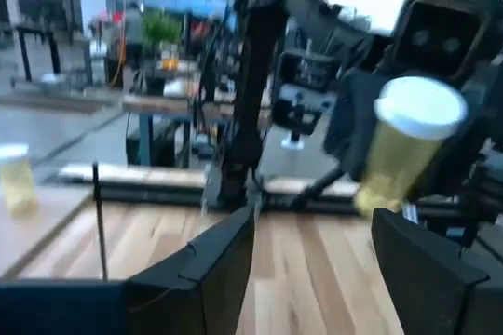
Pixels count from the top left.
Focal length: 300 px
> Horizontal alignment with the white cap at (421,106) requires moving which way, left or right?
right
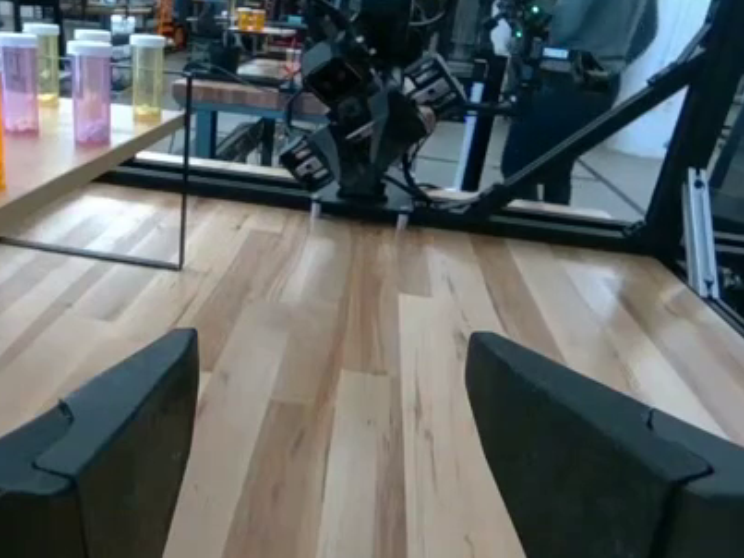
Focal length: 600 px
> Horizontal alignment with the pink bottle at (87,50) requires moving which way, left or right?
left
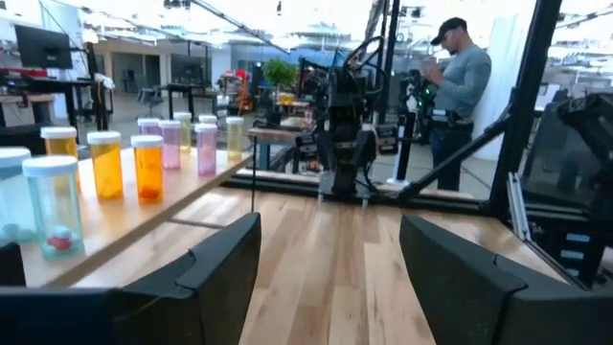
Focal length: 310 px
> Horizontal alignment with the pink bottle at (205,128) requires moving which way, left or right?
left
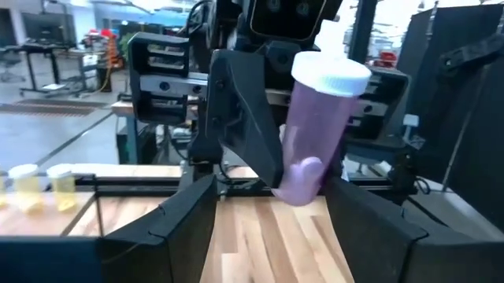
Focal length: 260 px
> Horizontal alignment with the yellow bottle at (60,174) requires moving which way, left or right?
left
